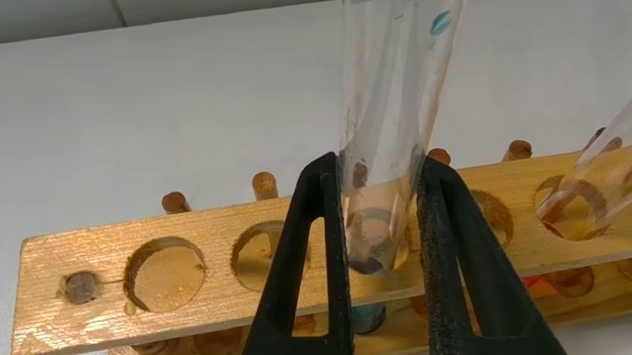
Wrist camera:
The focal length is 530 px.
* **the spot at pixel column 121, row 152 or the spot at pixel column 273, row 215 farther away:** the spot at pixel column 121, row 152
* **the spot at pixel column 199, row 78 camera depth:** 306 mm
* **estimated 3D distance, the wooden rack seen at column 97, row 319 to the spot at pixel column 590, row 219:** 139 mm
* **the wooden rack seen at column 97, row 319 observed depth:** 144 mm
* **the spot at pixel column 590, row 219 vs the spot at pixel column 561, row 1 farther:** the spot at pixel column 561, row 1
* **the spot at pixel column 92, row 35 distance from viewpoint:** 329 mm
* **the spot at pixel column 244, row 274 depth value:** 154 mm
